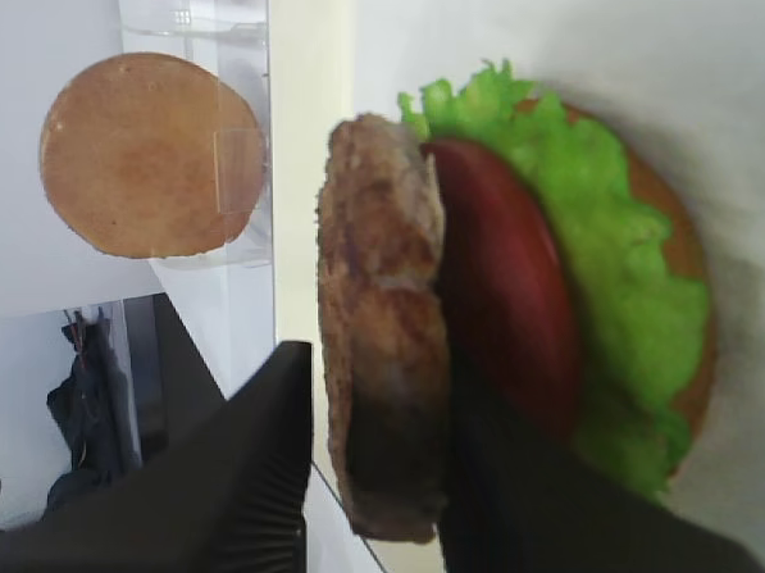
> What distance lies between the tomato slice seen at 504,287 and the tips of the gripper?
Around 0.031 m.
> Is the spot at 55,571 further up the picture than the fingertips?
No.
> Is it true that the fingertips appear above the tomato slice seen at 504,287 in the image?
No.
